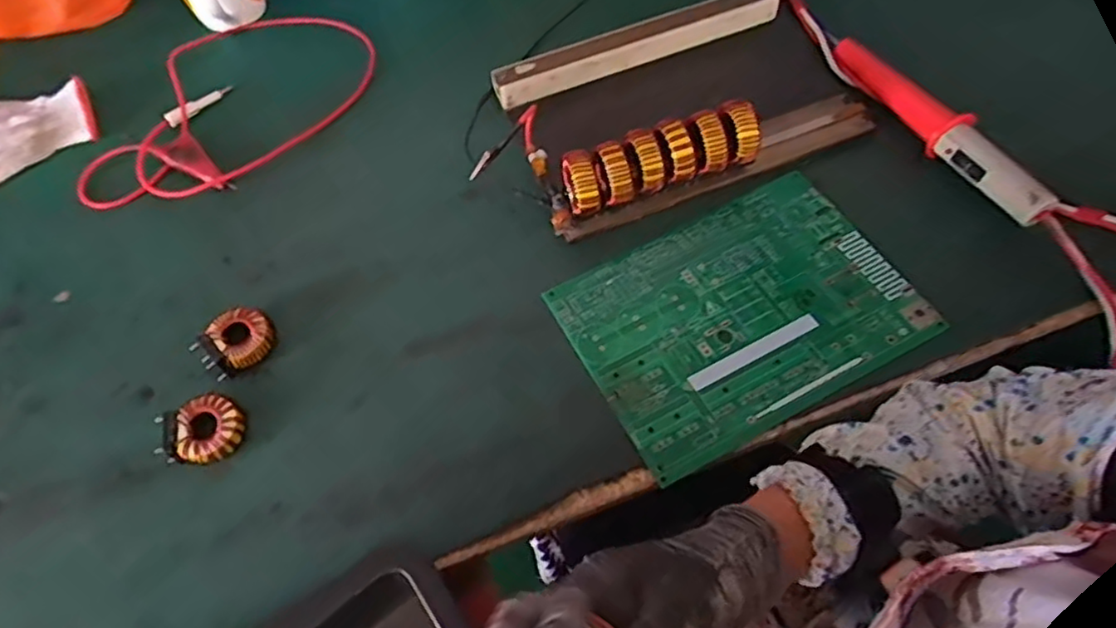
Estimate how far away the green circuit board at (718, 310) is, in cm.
51.7
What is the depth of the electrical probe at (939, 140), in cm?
57.0
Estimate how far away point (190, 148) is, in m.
0.64
